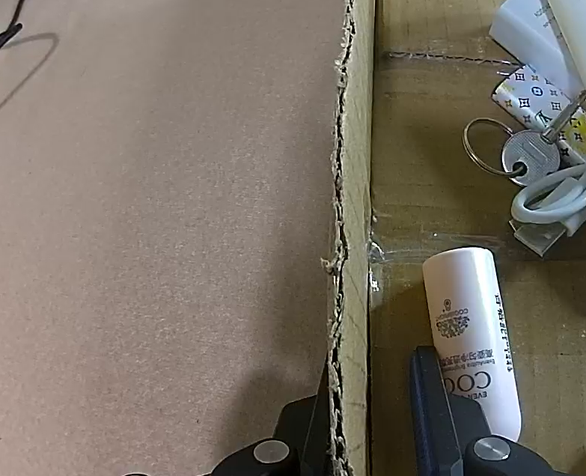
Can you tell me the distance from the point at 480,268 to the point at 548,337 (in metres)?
0.038

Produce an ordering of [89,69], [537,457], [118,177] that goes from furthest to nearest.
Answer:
[89,69], [118,177], [537,457]

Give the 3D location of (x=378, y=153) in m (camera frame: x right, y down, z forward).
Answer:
(0.029, -0.029, 0.155)

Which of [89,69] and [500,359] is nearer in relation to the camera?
[500,359]

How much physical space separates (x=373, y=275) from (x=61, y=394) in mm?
117

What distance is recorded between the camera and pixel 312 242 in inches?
5.94

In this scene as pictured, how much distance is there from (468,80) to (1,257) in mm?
202

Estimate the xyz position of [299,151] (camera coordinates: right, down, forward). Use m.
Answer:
(0.002, -0.031, 0.165)

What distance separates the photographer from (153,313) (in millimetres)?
150

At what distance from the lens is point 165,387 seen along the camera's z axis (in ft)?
0.460

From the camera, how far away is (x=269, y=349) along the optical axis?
0.140 metres

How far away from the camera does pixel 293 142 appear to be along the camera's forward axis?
0.546 feet

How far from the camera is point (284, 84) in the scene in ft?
0.583

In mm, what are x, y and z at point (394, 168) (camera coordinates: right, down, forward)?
(34, -24, 153)

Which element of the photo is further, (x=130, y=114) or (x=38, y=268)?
(x=130, y=114)

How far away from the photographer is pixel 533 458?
0.067m

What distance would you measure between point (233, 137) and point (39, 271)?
0.093 metres

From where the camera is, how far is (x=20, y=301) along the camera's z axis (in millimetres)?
159

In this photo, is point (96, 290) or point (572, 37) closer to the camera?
point (572, 37)

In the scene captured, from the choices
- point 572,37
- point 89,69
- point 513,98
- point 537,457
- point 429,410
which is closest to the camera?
point 537,457

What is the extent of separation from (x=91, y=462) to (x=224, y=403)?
55 millimetres

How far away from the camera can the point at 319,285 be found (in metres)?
0.145

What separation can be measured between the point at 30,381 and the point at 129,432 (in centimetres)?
4.7
